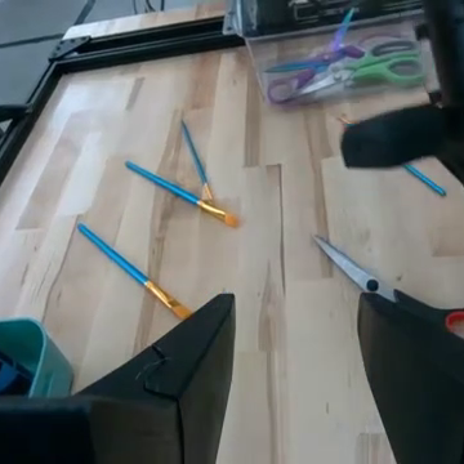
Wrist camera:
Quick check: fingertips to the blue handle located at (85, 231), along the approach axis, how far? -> 0.33 m.
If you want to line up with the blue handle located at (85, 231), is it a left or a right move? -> Left.
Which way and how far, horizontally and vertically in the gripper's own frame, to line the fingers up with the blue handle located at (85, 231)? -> 0.20 m left, 0.09 m down.
